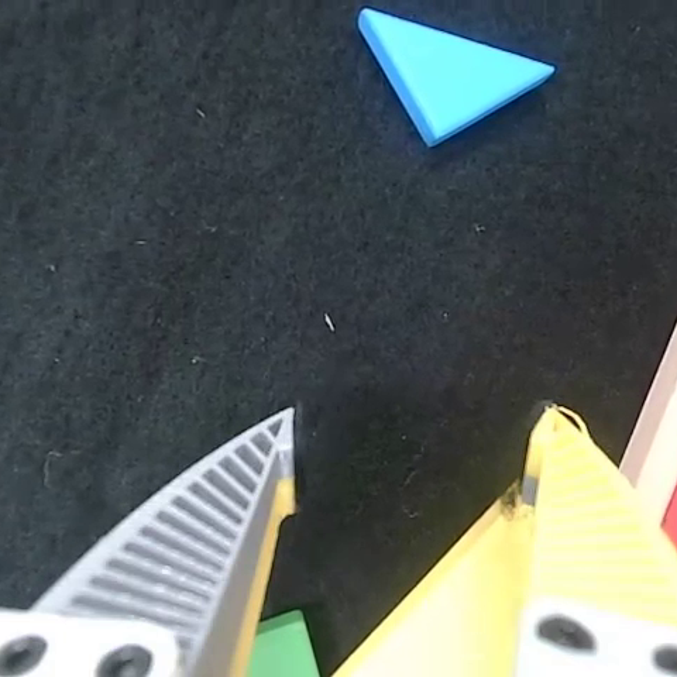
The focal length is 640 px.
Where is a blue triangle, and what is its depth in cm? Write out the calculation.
Position in the image: (456, 79)
Edge pixels: (424, 143), (458, 37)
Size in the image = sqrt((458 - 424)^2 + (143 - 37)^2) = 111 px
Physical size: about 2.5 cm
Distance = focal length * physical size / size in the image = 640 * 2.5 / 111 = 14.4 cm
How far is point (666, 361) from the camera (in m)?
0.16
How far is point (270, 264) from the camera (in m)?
0.15
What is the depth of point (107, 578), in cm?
8.5
